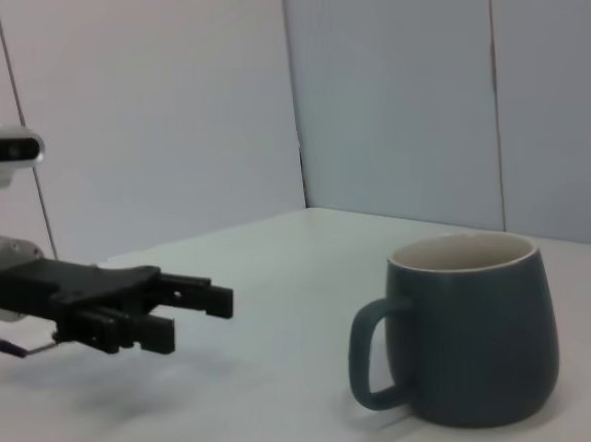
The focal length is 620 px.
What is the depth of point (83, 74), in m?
0.817
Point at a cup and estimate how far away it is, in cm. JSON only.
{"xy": [466, 309], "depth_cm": 31.5}
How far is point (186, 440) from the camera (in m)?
0.362
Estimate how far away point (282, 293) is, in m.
0.608
